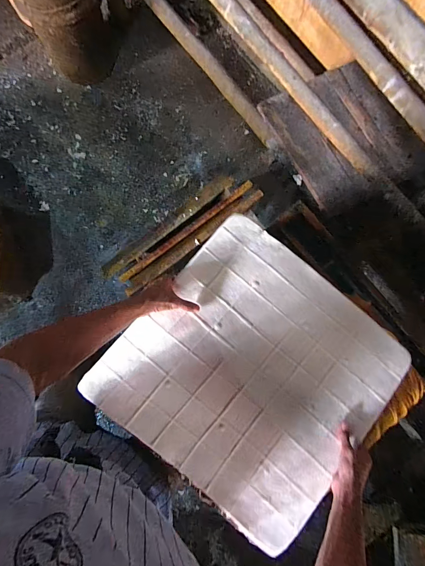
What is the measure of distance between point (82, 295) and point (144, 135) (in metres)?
0.828

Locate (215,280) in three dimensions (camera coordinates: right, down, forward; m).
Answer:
(0.006, -0.006, 0.655)

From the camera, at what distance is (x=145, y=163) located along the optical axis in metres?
1.457

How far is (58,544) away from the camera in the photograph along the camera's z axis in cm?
20.7

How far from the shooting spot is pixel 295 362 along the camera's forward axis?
2.141 feet

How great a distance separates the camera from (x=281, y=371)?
0.647 meters

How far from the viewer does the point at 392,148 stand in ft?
3.698

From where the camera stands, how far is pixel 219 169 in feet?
4.834

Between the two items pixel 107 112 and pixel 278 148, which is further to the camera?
pixel 107 112

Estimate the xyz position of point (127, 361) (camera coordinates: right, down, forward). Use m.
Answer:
(-0.173, 0.158, 0.611)

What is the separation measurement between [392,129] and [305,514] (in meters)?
1.269

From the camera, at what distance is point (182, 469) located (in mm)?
597

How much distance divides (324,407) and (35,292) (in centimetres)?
125.0

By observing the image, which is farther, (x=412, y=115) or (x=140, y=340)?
(x=412, y=115)

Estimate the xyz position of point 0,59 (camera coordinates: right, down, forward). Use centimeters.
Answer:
(-104.8, -110.7, 147.5)

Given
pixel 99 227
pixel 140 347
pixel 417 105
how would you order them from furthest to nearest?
pixel 99 227
pixel 417 105
pixel 140 347

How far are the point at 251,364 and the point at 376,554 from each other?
0.663 meters

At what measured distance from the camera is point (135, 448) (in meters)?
0.651

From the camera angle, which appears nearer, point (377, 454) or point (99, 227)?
point (377, 454)

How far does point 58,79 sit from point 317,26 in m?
1.208

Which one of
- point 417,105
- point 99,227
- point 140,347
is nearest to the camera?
point 140,347

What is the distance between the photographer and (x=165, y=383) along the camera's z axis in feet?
2.016

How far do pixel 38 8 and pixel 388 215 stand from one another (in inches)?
57.98
